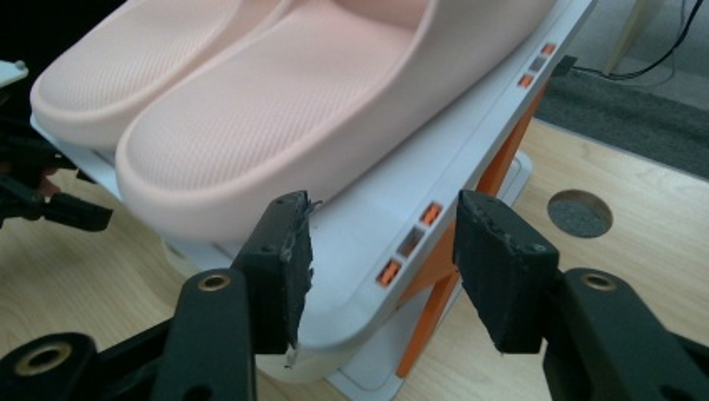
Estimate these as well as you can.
Q1. Please report how much more distance separates the camera from the spot at x=629, y=99 than from the pink slippers at x=276, y=107.
A: 1599 mm
B: 3500 mm
C: 1081 mm
D: 2366 mm
A1. C

Q2. Give me the range from the camera to the spot at x=44, y=249.
A: 375 mm
B: 187 mm
C: 265 mm
D: 132 mm
A2. A

Q3. Which lies at a shorter distance from the camera: the spot at x=94, y=249 or the spot at x=112, y=136?
A: the spot at x=94, y=249
B: the spot at x=112, y=136
A3. B

Q4. i need the depth for the spot at x=221, y=358
A: 109 mm
B: 51 mm
A4. B

Q5. What's the camera's distance to the spot at x=224, y=157?
A: 497 mm
B: 257 mm
C: 133 mm
D: 963 mm
A5. C

Q6. Compute the depth of the spot at x=678, y=102 in camera coordinates.
A: 1189 mm
B: 1841 mm
A6. A

